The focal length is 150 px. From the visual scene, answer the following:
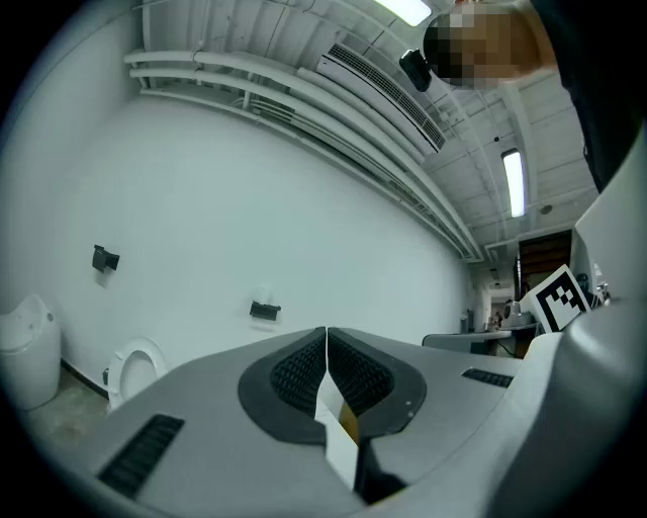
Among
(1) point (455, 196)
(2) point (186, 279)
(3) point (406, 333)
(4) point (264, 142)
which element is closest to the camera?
(2) point (186, 279)

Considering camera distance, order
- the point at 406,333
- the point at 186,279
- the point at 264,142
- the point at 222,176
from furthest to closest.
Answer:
the point at 406,333, the point at 264,142, the point at 222,176, the point at 186,279

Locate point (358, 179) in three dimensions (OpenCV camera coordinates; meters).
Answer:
(0.382, -0.880, 1.600)

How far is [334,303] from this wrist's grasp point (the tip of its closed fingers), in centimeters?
111.2

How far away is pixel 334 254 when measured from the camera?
4.124ft

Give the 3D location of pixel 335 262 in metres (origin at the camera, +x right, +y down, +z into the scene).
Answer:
(0.086, 0.045, 1.248)

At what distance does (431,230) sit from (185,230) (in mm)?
3152

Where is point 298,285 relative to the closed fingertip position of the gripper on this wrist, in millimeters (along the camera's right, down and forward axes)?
(-193, 152, 958)

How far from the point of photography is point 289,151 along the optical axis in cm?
123.3

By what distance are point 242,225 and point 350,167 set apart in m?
1.189

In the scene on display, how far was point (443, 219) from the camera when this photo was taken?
1.881 m

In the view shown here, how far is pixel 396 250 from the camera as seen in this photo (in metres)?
1.688

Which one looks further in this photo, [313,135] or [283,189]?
[313,135]

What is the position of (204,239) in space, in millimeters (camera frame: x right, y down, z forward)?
(-757, -113, 817)

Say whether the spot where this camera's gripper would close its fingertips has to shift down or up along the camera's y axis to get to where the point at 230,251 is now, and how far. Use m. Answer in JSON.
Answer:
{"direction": "up", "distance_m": 0.090}

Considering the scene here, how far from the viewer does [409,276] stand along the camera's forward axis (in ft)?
5.708

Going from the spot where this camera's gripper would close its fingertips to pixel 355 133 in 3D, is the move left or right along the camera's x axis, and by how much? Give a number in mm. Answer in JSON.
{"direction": "right", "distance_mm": 268}

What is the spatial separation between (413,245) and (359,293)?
3.929 ft

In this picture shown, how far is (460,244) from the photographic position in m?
2.528

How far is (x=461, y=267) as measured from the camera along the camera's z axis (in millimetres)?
2966

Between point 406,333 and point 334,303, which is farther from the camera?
point 406,333

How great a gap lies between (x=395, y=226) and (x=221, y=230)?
1797mm

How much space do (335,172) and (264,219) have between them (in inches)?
35.65

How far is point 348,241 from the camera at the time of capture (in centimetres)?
135.4

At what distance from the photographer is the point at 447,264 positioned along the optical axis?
8.073 feet

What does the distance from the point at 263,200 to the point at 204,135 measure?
0.836 m

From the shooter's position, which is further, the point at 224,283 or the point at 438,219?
the point at 438,219
